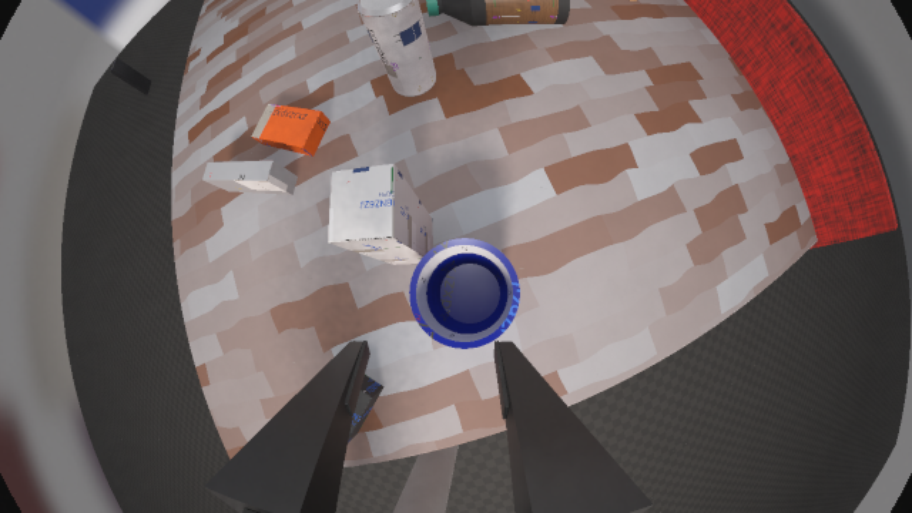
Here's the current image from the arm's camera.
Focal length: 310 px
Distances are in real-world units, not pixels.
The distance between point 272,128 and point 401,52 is 18.5 cm.
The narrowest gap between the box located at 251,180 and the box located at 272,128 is 2.8 cm.
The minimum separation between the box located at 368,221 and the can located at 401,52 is 14.7 cm.
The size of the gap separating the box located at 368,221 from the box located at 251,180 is 13.2 cm.
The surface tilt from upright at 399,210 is 1°.
